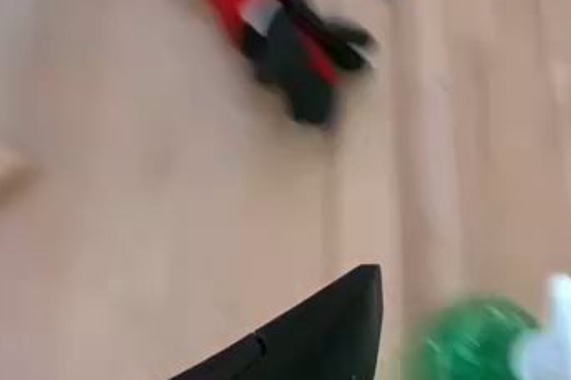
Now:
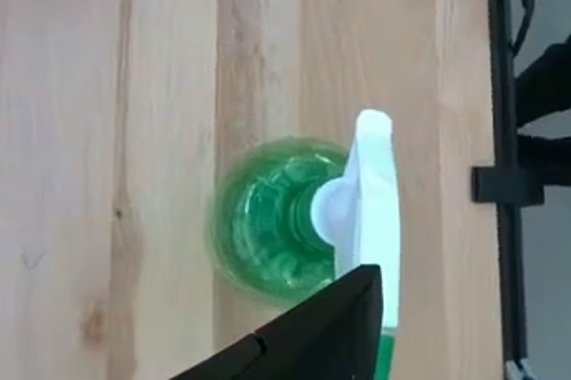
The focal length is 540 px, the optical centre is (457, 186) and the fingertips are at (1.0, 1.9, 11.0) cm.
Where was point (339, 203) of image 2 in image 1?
[546, 358]
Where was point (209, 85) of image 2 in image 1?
[394, 257]
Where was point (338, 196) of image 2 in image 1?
[544, 352]
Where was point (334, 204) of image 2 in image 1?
[540, 359]
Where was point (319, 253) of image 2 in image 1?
out of view
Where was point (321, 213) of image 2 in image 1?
[529, 367]
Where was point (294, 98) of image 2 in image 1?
[459, 257]
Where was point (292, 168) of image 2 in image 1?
[478, 323]
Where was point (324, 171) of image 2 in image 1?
[505, 324]
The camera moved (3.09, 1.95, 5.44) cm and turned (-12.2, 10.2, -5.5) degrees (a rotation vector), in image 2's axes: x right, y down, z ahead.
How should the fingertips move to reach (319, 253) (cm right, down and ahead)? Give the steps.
Match in image 1: out of view, so can't triangulate
Depth: about 24.4 cm
Right of the camera = (x - centre x) * depth / focal length = (319 - 457) * 24.4 / 540 = -6.2 cm
Down from the camera = (y - centre y) * depth / focal length = (253 - 186) * 24.4 / 540 = 3.0 cm
From the fingertips = (right, down, depth) - fingertips = (-6.2, 3.0, 24.4) - (1.0, 1.9, 11.0) = (-7.2, 1.1, 13.4) cm
If I closed now, would that point be between the fingertips? no
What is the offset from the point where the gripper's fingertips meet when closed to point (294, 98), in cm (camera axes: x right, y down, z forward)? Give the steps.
Match in image 1: (459, 257)
Lens distortion: small
Without the rotation = (459, 257) rotated by (12.2, -10.2, 5.5) degrees = (361, 137)
Parallax in x = 361 - 294 = 67 px
Pixels from centre = 361 - 457 = -96 px
Depth = (focal length * move right - pixels from centre * move ahead) / parallax = (540 * 3.09 - (-96) * 5.44) / 67 = (1668.6 - (-522.24)) / 67 = 2190.84 / 67 = 32.7 cm
Right of the camera = (x - centre x) * depth / focal length = (294 - 457) * 32.7 / 540 = -9.9 cm
Down from the camera = (y - centre y) * depth / focal length = (98 - 186) * 32.7 / 540 = -5.3 cm
From the fingertips = (right, down, depth) - fingertips = (-9.9, -5.3, 32.7) - (1.0, 1.9, 11.0) = (-10.9, -7.2, 21.7) cm
If I closed now, would that point be between the fingertips? no
